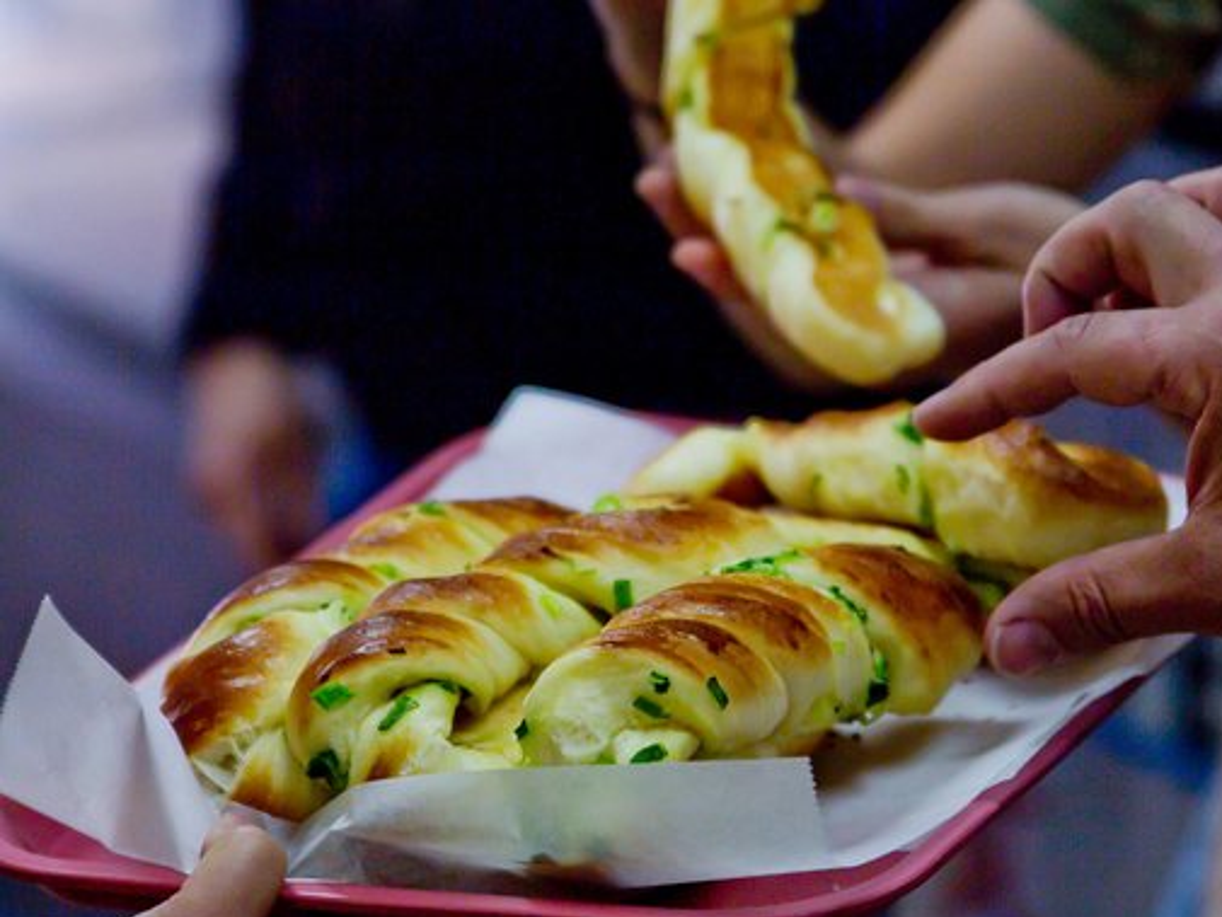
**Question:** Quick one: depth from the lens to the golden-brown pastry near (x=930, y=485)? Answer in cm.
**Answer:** 81.7 centimetres

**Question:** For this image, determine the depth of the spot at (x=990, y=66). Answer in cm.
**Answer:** 114.1 centimetres

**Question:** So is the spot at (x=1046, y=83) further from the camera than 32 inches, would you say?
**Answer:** yes

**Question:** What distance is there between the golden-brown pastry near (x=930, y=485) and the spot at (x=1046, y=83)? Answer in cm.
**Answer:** 35.8 centimetres

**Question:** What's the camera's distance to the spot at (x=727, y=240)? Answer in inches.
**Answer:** 35.9 inches

